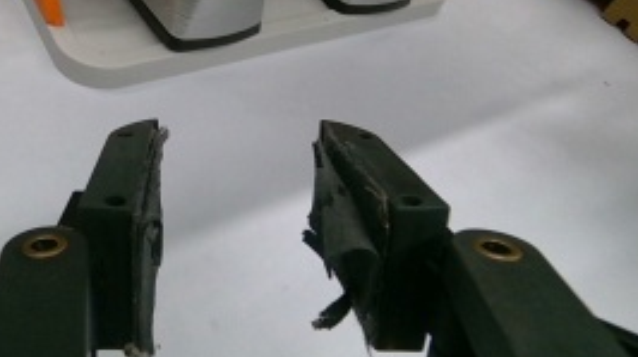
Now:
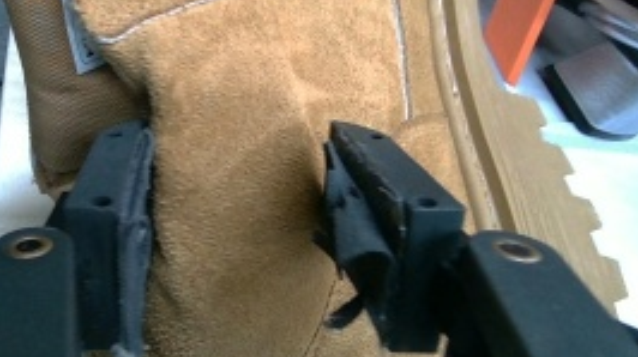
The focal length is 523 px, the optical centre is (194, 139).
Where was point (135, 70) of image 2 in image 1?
out of view
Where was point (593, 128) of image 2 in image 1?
[184, 40]
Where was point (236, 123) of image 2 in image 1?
out of view
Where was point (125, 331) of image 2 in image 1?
on the gripper
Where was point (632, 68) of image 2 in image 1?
out of view
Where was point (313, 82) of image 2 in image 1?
out of view
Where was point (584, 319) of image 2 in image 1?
on the gripper
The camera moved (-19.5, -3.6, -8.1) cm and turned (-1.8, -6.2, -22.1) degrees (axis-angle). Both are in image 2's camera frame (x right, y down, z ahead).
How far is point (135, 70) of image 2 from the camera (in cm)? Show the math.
In image 1: out of view, so can't triangulate
Depth by eye ≈ 9.8 cm
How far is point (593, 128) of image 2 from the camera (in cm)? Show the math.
In image 1: (184, 40)
Lens distortion: small
Without the rotation = (184, 40) rotated by (1.8, 6.2, 22.1) degrees = (281, 37)
Shift in x = 281 - 593 = -312 px
Pixels from centre = 281 - 194 = 87 px
Depth = (focal length · move right - pixels from centre · move ahead) / shift = (523 · (-19.5) - 87 · (-8.1)) / (-312) = (-10198.5 - (-704.7)) / (-312) = -9493.8 / (-312) = 30.4 cm
